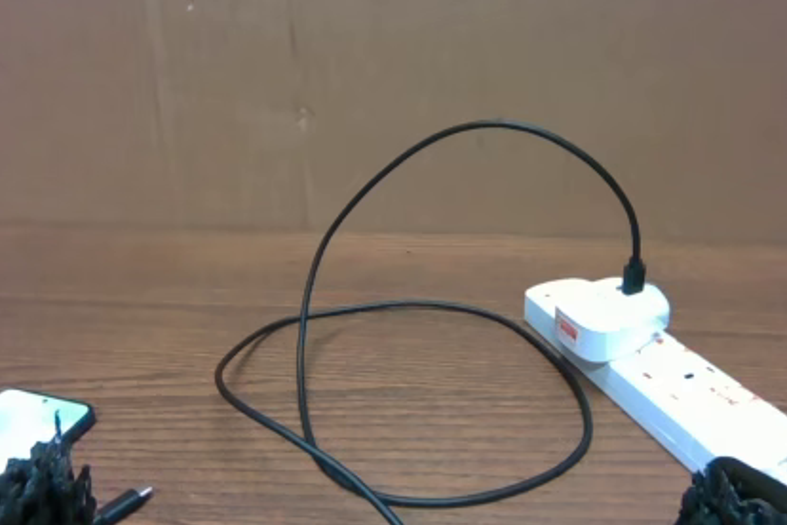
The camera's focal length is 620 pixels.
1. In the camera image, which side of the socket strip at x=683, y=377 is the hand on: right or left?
Left
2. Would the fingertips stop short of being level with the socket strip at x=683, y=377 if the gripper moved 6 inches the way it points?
Yes
